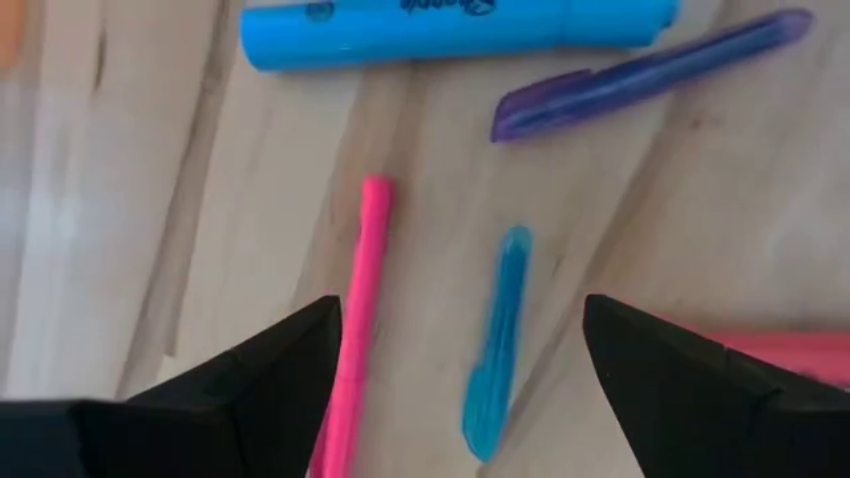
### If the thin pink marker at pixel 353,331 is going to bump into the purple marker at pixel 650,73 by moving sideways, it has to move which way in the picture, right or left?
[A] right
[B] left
A

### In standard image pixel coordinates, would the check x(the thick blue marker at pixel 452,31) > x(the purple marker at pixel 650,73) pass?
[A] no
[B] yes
A

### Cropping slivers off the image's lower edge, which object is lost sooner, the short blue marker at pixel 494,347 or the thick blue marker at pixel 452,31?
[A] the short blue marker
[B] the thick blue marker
A

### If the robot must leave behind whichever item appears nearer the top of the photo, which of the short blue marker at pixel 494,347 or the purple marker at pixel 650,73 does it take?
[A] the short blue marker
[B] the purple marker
A

